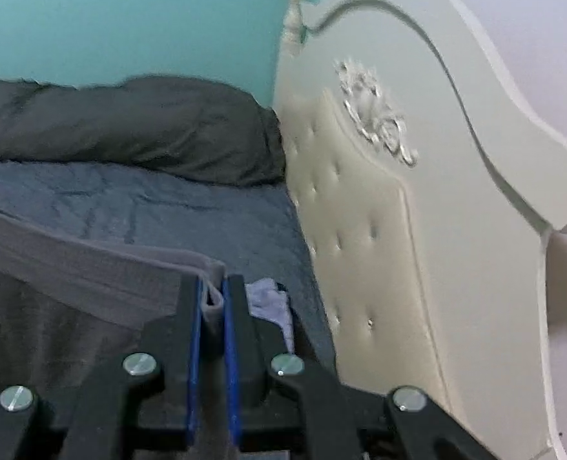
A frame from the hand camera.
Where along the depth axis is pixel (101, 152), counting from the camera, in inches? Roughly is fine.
Somewhere near 41 in.
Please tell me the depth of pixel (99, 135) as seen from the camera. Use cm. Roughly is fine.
I'd say 102 cm.
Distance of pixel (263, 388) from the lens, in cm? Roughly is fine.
I'd estimate 8 cm.
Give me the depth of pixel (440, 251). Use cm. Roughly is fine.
It's roughly 46 cm from the lens.
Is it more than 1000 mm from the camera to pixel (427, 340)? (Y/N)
N
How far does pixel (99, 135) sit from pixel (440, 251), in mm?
Around 955 mm.
